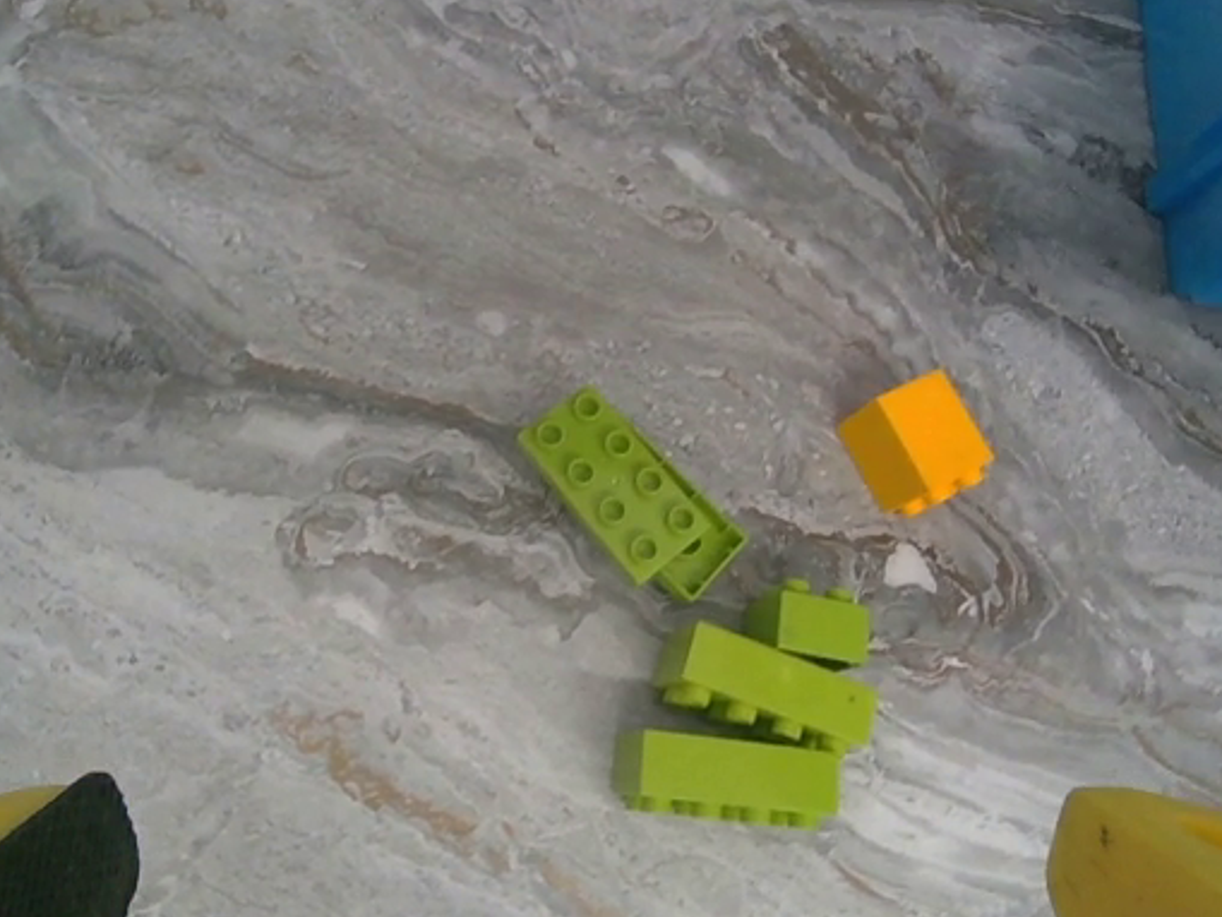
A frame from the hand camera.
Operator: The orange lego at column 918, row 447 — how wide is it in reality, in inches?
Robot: 1.7in
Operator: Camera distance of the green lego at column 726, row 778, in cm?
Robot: 28.2cm
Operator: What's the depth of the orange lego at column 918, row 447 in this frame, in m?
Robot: 0.331m
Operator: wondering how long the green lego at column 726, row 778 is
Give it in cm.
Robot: 6.9cm
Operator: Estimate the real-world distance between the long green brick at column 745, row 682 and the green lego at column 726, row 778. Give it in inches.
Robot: 1.2in
